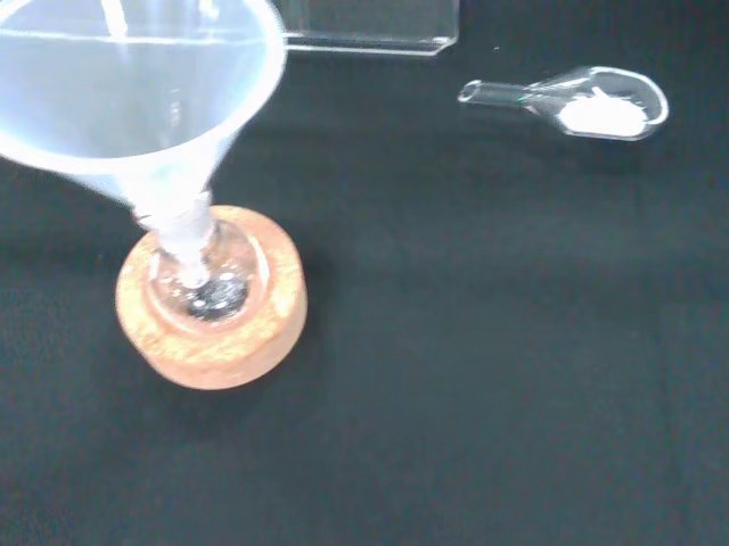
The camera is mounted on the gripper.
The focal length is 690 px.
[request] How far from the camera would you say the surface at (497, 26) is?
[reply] About 415 millimetres
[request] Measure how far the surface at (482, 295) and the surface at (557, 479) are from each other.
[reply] About 89 millimetres
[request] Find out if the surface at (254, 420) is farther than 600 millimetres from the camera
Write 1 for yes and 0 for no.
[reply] 0
